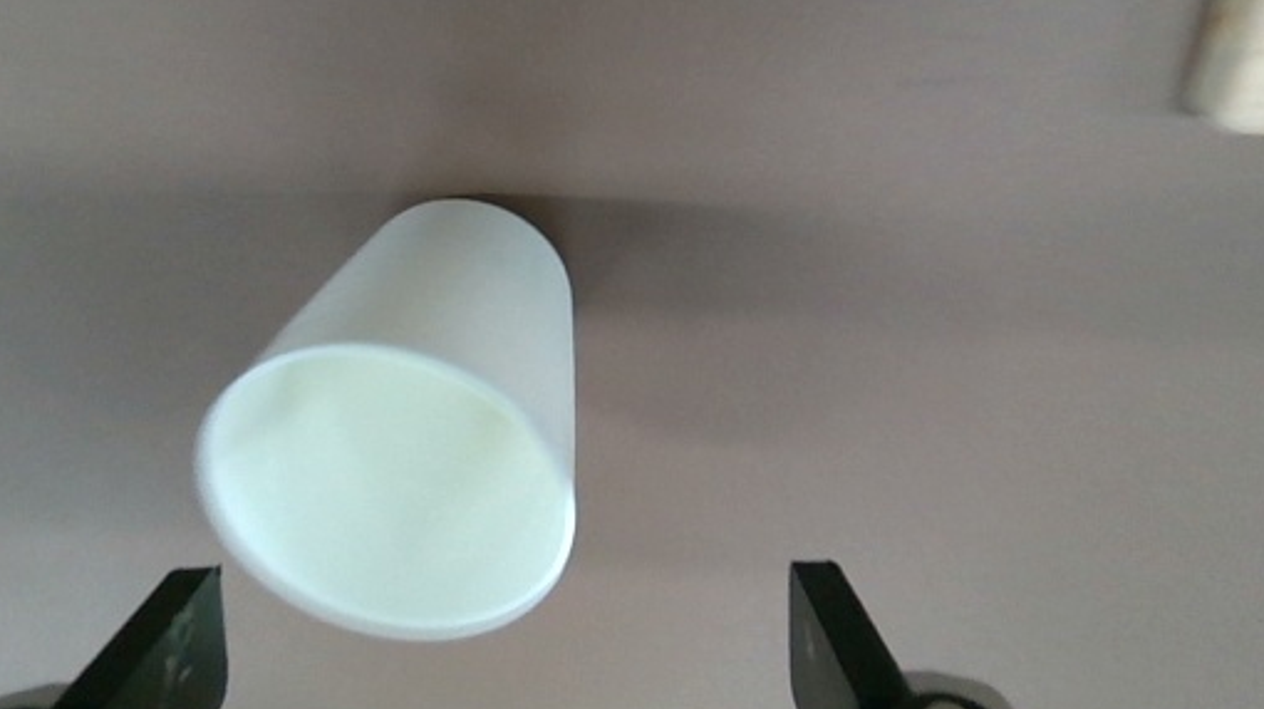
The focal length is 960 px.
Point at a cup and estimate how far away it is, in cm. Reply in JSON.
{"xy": [363, 536], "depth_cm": 21.2}
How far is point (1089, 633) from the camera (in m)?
0.288
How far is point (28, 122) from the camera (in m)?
0.246
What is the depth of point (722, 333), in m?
0.252
